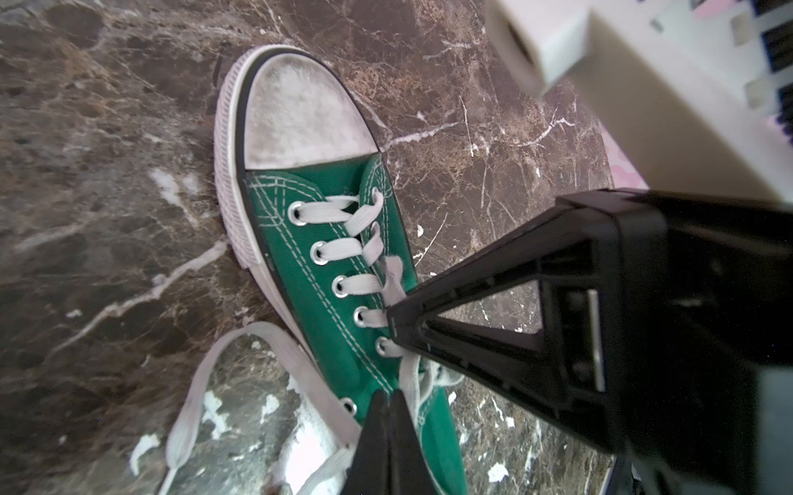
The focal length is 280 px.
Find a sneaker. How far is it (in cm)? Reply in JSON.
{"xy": [312, 220], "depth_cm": 11.8}
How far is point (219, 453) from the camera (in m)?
0.123
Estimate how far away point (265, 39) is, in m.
0.159
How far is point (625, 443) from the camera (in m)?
0.079
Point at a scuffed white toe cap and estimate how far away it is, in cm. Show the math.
Position in the image: (304, 121)
Edges: (295, 53), (312, 164)
Span in pixels = sqrt((312 - 295)^2 + (164 - 53)^2) = 112 px
True span ≈ 4.7 cm
Depth = focal length * true span / span in pixels = 280 * 4.7 / 112 = 11.8 cm
